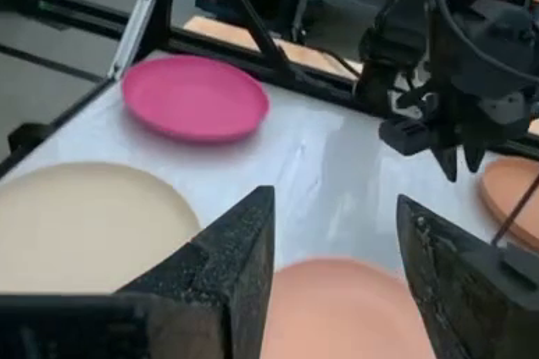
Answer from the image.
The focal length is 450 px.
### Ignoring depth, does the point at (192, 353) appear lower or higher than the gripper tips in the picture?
lower

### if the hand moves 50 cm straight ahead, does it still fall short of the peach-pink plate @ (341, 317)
no

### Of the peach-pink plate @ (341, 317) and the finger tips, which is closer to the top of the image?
the finger tips

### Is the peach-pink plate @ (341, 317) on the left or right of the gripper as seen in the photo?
right

